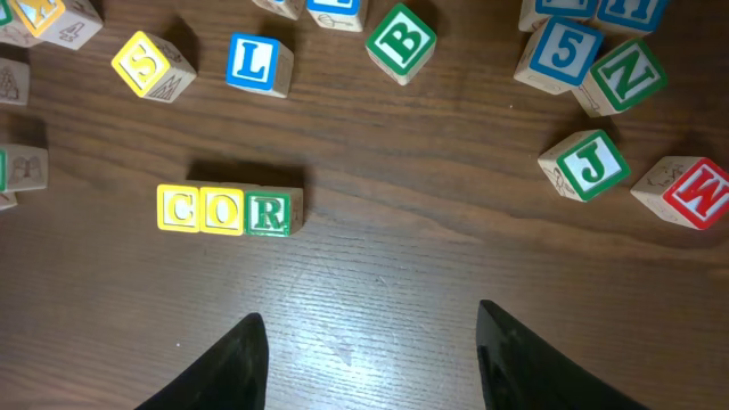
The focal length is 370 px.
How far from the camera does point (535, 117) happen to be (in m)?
0.23

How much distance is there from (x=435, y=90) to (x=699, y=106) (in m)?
0.15

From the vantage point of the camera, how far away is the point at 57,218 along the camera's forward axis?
11.25 inches

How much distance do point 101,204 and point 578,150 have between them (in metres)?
0.33

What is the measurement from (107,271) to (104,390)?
10.3cm

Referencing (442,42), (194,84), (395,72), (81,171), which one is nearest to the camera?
(395,72)

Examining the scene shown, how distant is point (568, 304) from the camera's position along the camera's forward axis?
9.59 inches

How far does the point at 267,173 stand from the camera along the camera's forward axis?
25.9 cm

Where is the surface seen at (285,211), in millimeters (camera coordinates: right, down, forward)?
(-47, 5, 229)

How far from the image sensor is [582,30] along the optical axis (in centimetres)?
19.3

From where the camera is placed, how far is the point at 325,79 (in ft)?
0.80

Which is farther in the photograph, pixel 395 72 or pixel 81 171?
pixel 81 171

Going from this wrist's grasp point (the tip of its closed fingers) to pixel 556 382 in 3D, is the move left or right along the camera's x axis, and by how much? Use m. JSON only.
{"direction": "right", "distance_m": 0.031}

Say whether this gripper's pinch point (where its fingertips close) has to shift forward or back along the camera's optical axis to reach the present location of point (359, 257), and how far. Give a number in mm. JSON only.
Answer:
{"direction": "forward", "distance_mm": 163}

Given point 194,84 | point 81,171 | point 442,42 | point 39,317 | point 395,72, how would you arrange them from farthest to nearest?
point 39,317 → point 81,171 → point 194,84 → point 442,42 → point 395,72

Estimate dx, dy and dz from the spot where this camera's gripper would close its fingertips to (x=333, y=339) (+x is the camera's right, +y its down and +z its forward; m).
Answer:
(-0.020, 0.065, 0.175)

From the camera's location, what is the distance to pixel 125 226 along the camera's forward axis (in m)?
0.28

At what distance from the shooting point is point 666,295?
0.23m

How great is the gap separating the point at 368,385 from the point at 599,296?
0.17 meters

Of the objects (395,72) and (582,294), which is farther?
(582,294)

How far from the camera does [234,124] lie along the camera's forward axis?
257 millimetres

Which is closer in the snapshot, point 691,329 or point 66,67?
point 691,329

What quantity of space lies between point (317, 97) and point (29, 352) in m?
0.32

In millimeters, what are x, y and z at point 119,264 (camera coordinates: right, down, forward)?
(-187, 48, 284)

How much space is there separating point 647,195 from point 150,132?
325 millimetres

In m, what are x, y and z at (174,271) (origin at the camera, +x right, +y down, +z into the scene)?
(-0.141, 0.052, 0.279)

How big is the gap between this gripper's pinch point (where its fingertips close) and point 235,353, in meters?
0.03
